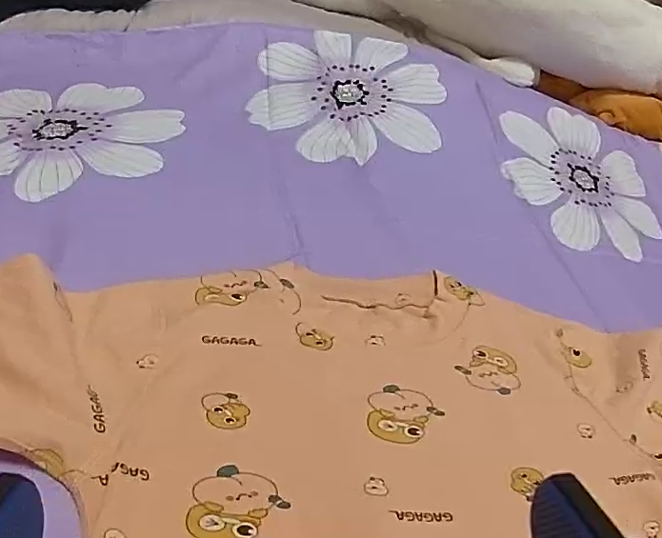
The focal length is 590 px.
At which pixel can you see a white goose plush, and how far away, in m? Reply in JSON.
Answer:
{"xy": [522, 15], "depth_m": 0.732}

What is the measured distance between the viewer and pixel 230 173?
1.683 ft

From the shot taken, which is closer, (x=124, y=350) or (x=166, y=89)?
(x=124, y=350)

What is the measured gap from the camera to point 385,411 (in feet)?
1.058

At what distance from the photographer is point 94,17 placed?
658 millimetres

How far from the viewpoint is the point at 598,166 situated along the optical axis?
68.4 cm

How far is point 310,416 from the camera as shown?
308 mm

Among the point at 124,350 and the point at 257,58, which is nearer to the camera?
the point at 124,350

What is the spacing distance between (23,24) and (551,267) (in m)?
0.683

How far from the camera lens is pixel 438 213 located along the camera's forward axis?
534 millimetres

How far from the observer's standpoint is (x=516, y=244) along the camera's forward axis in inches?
20.78

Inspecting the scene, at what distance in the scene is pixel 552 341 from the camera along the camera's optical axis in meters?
0.414

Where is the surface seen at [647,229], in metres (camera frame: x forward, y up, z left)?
(0.633, 0.054, -0.382)

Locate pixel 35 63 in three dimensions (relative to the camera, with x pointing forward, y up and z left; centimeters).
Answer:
(60.9, 25.4, 34.8)

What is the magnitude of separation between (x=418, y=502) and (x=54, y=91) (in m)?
0.559

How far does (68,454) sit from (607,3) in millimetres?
823

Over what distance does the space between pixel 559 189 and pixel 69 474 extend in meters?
0.576

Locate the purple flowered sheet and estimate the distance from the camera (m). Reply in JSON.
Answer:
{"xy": [198, 187], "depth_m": 0.480}

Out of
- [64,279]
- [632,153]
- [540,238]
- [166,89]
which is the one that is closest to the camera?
[64,279]
